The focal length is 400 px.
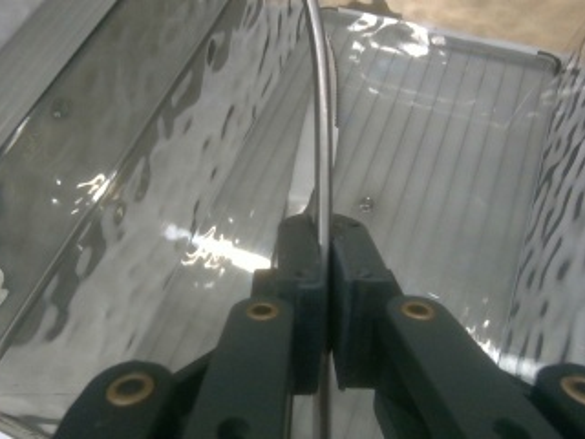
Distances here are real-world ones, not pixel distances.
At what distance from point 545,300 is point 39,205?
0.653 feet

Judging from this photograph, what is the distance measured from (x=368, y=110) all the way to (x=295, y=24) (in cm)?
6.6

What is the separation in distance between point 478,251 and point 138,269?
15.4cm

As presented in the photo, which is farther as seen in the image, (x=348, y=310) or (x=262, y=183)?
(x=262, y=183)

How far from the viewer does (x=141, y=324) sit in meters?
0.179

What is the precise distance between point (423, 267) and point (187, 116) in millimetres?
125

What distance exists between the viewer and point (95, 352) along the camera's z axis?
147 mm

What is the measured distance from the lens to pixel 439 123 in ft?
0.714

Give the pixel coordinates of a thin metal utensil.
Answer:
(317, 110)

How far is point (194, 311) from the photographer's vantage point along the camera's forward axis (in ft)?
0.612

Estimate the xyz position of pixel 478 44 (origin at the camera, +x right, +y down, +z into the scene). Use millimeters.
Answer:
(109, -102, 234)

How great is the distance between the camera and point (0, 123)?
0.240 metres

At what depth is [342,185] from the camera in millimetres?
206

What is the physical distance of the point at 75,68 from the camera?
6.04 inches

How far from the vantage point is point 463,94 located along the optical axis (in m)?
0.224

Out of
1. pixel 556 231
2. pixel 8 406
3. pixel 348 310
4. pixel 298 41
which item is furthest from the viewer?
pixel 298 41

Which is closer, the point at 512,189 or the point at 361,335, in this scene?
the point at 361,335

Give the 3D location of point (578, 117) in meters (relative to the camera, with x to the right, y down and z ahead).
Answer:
(0.125, -0.044, 0.175)
